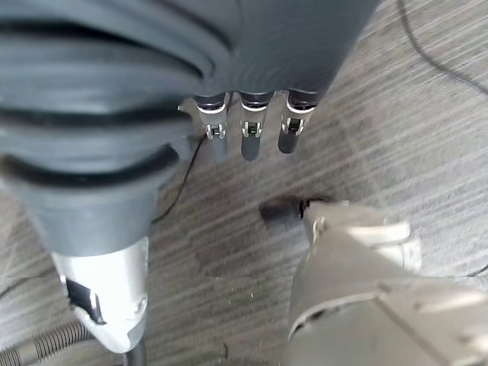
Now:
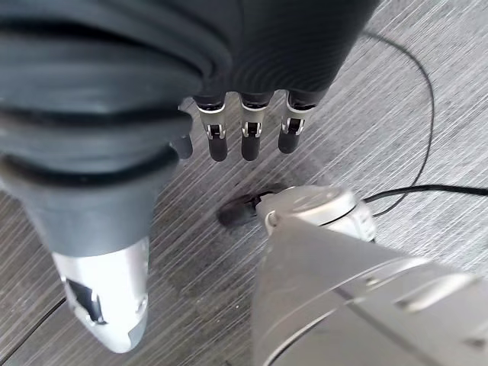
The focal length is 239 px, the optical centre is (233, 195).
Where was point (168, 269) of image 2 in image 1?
[199, 242]
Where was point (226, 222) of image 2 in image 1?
[267, 216]
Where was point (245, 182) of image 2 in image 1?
[297, 185]
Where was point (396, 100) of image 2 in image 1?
[475, 147]
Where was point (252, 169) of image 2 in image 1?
[306, 174]
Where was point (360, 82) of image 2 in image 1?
[443, 120]
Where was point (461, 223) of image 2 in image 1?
out of view
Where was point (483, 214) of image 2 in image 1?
out of view
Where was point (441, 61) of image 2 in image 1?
out of view
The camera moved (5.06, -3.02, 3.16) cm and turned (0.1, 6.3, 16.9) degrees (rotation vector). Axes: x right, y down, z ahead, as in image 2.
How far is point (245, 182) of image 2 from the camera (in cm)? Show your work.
Match in image 1: (297, 185)
Lens distortion: small
Corrected for the turn = (297, 185) rotated by (-0.1, -6.3, -16.9) degrees = (264, 172)
Parallax in x = 264 − 245 = 19 px
Pixels from centre = 264 − 233 = 31 px
Depth = (focal length × move right − pixels from centre × move ahead) / parallax = (239 × 5.06 − 31 × 3.16) / 19 = (1209.34 − 97.96) / 19 = 1111.38 / 19 = 58.5 cm
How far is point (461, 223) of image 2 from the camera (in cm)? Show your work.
Match in image 1: out of view, so can't triangulate
Estimated depth ≈ 57.5 cm
